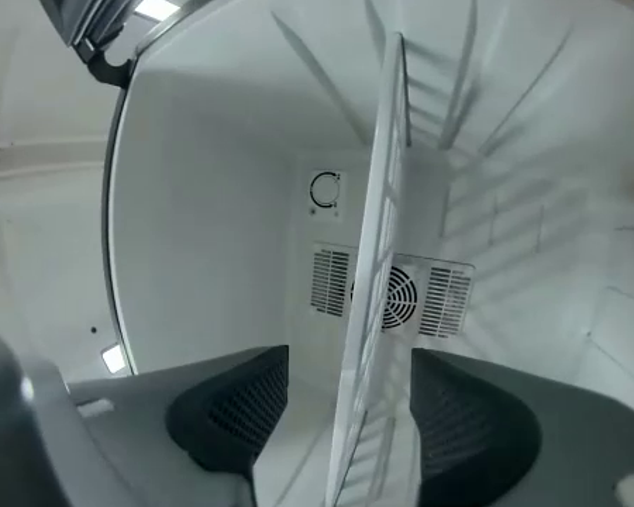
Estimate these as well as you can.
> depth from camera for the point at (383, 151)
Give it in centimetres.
8.7 centimetres
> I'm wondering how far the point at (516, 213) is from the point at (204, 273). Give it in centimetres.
31.9 centimetres
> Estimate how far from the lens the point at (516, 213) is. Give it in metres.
0.167 metres
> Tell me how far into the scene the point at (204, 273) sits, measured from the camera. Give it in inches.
7.2 inches
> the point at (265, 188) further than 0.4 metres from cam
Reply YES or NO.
NO
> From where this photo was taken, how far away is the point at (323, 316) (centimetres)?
28.1 centimetres
